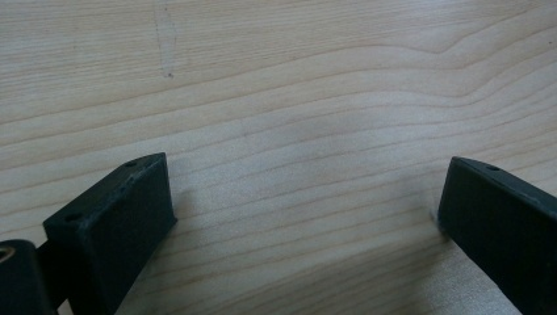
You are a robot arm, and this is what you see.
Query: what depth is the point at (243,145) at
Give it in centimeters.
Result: 11.1
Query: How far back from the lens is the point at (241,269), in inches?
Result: 3.6
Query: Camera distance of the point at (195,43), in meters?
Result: 0.133
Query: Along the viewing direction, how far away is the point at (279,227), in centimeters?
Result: 9.8
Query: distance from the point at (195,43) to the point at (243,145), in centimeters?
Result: 5.9
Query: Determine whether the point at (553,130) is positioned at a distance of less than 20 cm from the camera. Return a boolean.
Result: true
